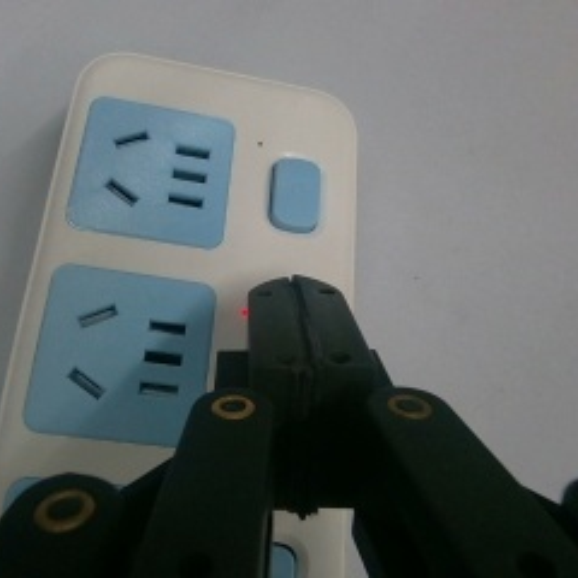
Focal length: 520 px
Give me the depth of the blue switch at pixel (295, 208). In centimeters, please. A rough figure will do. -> 12 centimeters.
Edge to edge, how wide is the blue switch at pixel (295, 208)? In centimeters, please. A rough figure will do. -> I'd estimate 1 centimeter.
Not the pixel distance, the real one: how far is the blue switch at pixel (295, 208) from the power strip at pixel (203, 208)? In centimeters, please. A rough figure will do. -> It's about 2 centimeters.
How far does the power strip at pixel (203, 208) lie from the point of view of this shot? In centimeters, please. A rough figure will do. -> Estimated at 12 centimeters.
